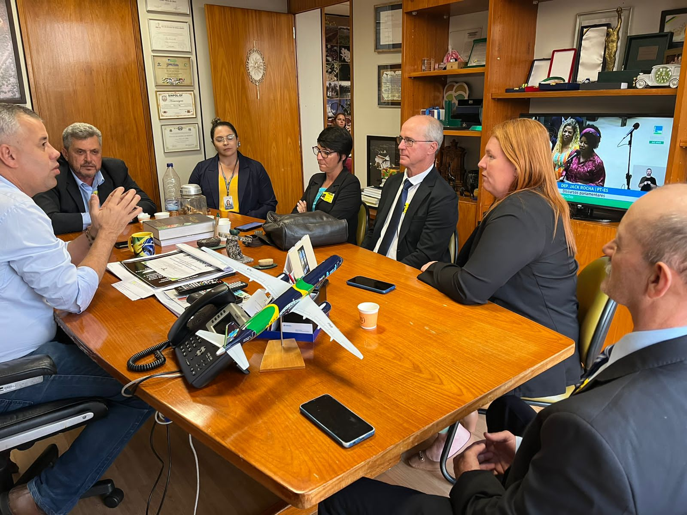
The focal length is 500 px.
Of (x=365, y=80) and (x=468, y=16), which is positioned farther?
(x=365, y=80)

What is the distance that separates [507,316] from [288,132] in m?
3.95

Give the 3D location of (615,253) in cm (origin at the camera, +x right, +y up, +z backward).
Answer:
(50, 1, -92)

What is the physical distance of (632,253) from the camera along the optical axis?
87 cm

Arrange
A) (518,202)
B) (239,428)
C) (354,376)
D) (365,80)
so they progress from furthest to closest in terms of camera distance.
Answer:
(365,80) > (518,202) > (354,376) > (239,428)

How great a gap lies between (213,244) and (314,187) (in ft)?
3.63

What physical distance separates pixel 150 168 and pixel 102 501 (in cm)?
313

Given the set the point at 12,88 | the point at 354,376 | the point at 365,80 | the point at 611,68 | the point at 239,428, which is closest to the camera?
the point at 239,428

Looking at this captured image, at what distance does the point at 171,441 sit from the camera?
2148 millimetres

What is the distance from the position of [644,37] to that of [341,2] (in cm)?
262

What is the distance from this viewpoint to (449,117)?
12.3ft

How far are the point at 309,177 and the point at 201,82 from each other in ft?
4.76

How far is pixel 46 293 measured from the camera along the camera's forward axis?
149cm

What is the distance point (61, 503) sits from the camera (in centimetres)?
157

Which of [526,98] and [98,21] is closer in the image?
[526,98]

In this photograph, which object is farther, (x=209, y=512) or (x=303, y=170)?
(x=303, y=170)

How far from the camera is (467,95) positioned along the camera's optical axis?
3.78m

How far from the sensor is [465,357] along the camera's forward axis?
50.9 inches

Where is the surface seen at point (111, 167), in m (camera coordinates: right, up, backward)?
(-1.56, 0.60, -3.33)

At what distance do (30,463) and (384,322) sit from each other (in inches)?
65.2

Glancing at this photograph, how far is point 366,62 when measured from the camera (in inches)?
176

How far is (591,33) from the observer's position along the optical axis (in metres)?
2.96

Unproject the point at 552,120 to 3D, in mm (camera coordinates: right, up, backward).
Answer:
(1306, 858, -3107)
